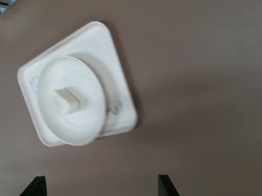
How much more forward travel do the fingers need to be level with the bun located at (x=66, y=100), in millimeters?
Around 245 millimeters forward.
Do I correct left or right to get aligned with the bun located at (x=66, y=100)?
Looks like left.
